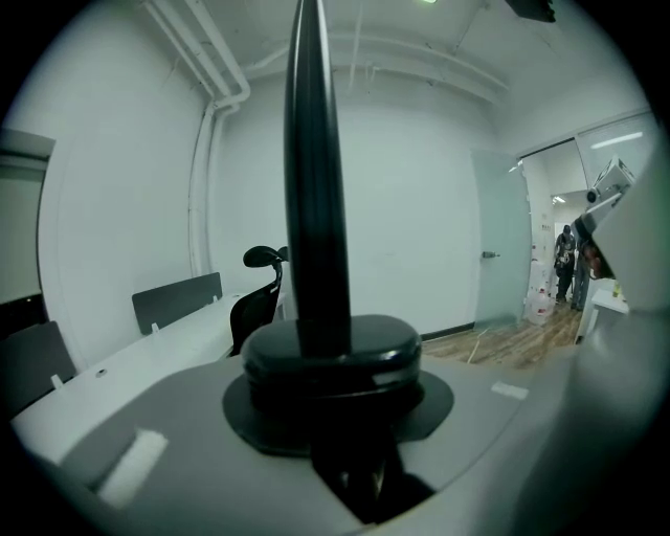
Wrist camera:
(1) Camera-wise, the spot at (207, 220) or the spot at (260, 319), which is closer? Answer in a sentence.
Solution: Between the spot at (207, 220) and the spot at (260, 319), the one closer to the camera is the spot at (260, 319).
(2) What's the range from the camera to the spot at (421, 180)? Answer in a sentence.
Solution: The distance from the camera to the spot at (421, 180) is 5.0 ft.
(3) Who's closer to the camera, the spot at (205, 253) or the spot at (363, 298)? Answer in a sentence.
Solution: Weighing the spot at (205, 253) against the spot at (363, 298) for camera distance, the nearer is the spot at (205, 253).
